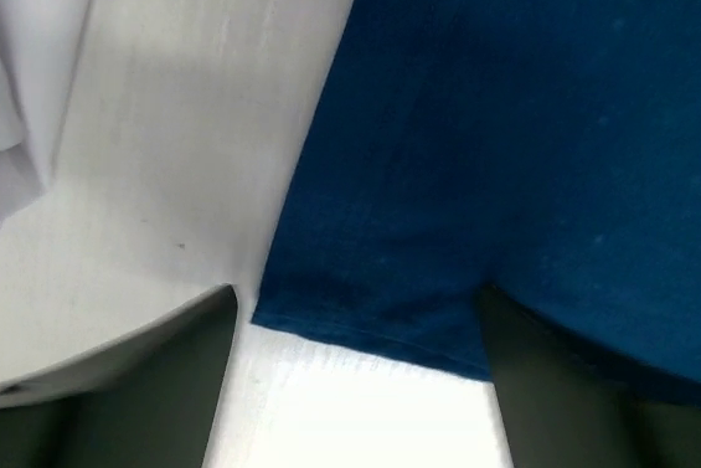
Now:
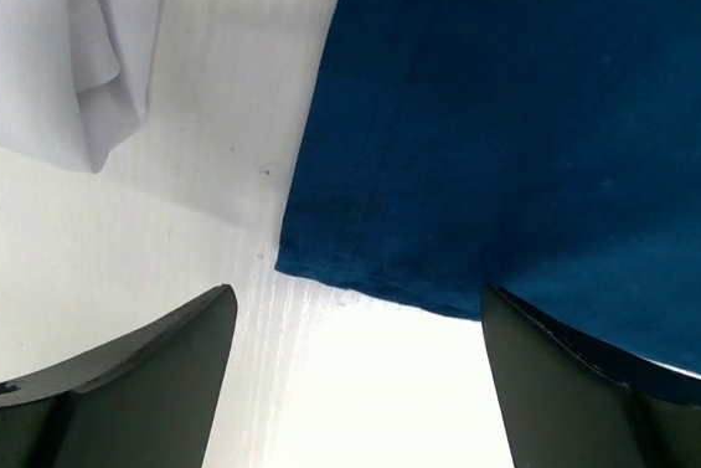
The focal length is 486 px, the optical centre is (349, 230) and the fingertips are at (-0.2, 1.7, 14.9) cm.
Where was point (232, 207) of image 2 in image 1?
[144, 277]
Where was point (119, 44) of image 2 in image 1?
[24, 108]
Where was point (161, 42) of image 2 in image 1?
[74, 110]
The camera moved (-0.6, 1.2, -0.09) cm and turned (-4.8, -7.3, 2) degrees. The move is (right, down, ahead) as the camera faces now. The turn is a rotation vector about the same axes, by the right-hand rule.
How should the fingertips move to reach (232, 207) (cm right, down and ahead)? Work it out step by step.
Same point in image 1: (144, 277)
Lens distortion: small
With the camera's turn undone = (144, 277) rotated by (4.8, 7.3, -2) degrees = (215, 241)
Disparity in y = 241 - 207 = 34 px
Pixels from centre = 241 - 230 = 11 px
Depth = (focal length * move down - pixels from centre * move ahead) / disparity = (486 * 1.2 - 11 * (-0.09)) / 34 = (583.2 - (-0.99)) / 34 = 584.19 / 34 = 17.2 cm
Right of the camera = (x - centre x) * depth / focal length = (232 - 349) * 17.2 / 486 = -4.1 cm
Down from the camera = (y - centre y) * depth / focal length = (207 - 230) * 17.2 / 486 = -0.8 cm
From the fingertips = (right, down, depth) - fingertips = (-4.1, -0.8, 17.2) - (-0.2, 1.7, 14.9) = (-3.9, -2.5, 2.3) cm
Between the fingers? no
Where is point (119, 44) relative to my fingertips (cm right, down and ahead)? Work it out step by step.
Same point in image 1: (24, 108)
Lens distortion: small
With the camera's turn undone = (24, 108) rotated by (4.8, 7.3, -2) degrees = (96, 84)
Disparity in y = 84 - 44 = 40 px
Pixels from centre = 84 - 230 = -146 px
Depth = (focal length * move down - pixels from centre * move ahead) / disparity = (486 * 1.2 - (-146) * (-0.09)) / 40 = (583.2 - 13.14) / 40 = 570.06 / 40 = 14.3 cm
Right of the camera = (x - centre x) * depth / focal length = (119 - 349) * 14.3 / 486 = -6.8 cm
Down from the camera = (y - centre y) * depth / focal length = (44 - 230) * 14.3 / 486 = -5.5 cm
From the fingertips = (right, down, depth) - fingertips = (-6.8, -5.5, 14.3) - (-0.2, 1.7, 14.9) = (-6.6, -7.2, -0.6) cm
Between the fingers? no
